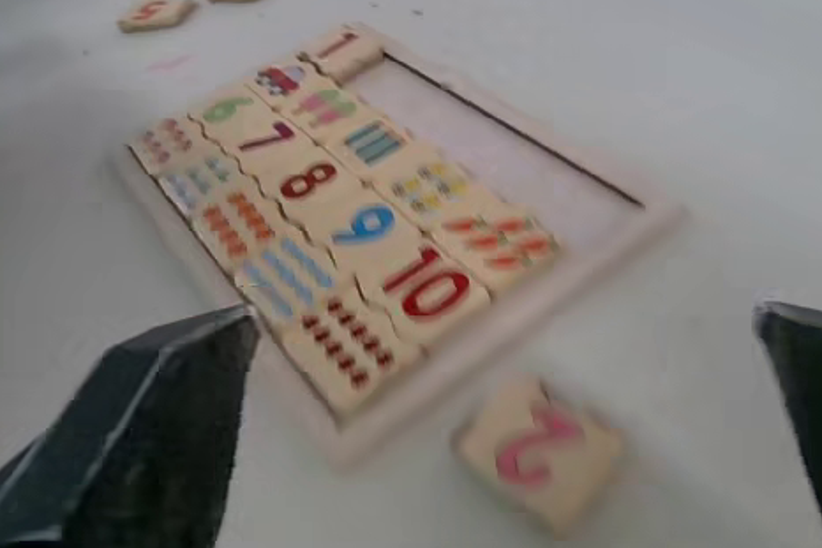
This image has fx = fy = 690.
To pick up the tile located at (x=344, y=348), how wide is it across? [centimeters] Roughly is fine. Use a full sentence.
The width across the tile located at (x=344, y=348) works out to 3 centimeters.
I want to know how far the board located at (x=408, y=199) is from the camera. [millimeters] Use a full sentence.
The camera sees the board located at (x=408, y=199) at a depth of 231 millimeters.
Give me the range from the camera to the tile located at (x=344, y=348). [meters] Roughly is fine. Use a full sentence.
Measured from the camera, the tile located at (x=344, y=348) is 0.19 meters away.
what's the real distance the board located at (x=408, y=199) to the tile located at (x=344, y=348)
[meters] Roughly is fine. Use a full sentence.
The Euclidean distance from the board located at (x=408, y=199) to the tile located at (x=344, y=348) measures 0.06 meters.
